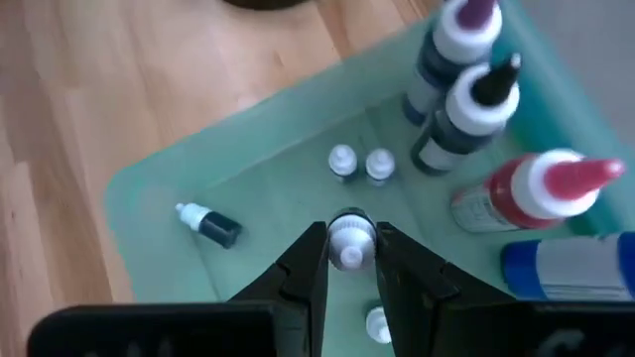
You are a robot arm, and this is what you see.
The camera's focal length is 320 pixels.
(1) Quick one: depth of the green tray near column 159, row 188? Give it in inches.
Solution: In this image, the depth of the green tray near column 159, row 188 is roughly 9.7 inches.
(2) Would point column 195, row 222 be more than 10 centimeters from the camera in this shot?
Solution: Yep
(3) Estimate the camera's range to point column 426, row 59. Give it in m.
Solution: Point column 426, row 59 lies at roughly 0.165 meters from the camera.
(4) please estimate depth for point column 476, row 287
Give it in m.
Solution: Relative to the camera, point column 476, row 287 sits at a depth of 0.063 meters.
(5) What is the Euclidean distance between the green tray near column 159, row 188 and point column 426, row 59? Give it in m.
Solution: A string stretched from the green tray near column 159, row 188 to point column 426, row 59 would measure 0.208 meters.
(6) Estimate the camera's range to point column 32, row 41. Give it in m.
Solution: From the lens, point column 32, row 41 is about 0.288 meters away.
